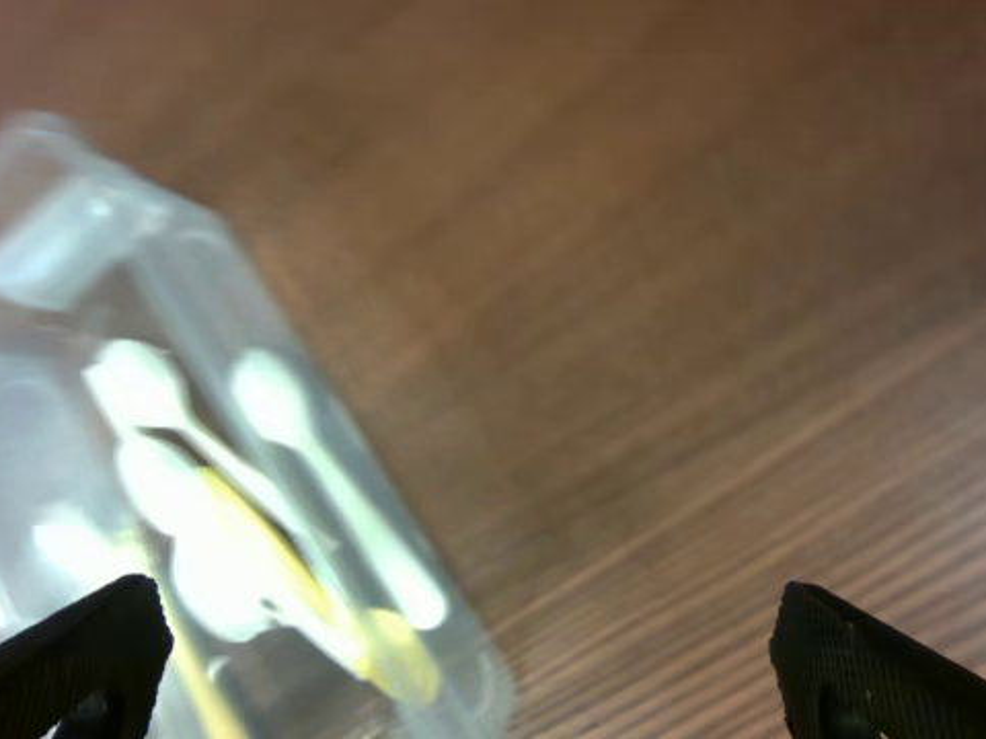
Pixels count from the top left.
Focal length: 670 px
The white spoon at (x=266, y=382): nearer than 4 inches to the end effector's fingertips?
no
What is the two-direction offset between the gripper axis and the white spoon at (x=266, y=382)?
3.9 inches to the left, 2.8 inches down
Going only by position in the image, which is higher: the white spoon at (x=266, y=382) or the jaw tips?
the white spoon at (x=266, y=382)
